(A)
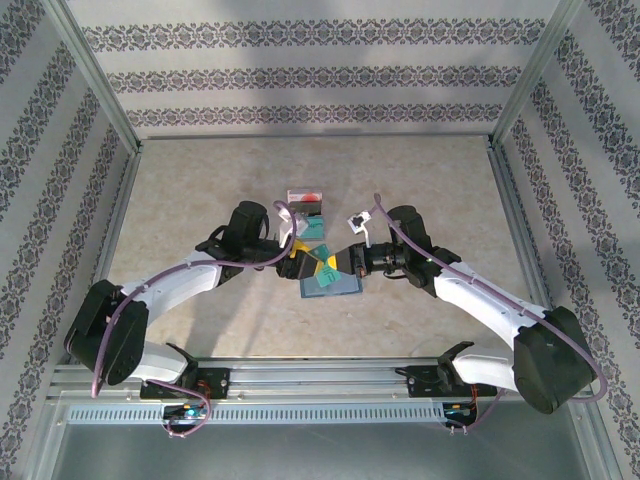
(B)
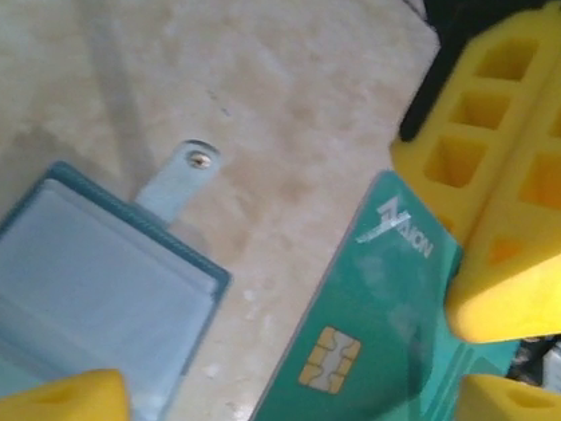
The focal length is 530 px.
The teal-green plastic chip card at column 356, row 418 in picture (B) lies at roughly 8 cm from the camera.
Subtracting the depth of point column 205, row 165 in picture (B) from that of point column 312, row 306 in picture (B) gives -18 cm.
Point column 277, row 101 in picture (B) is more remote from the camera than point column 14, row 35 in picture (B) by 10 cm.
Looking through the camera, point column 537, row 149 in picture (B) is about 9 cm away.
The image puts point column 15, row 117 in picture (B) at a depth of 25 cm.
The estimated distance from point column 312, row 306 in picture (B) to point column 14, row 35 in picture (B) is 27 cm.
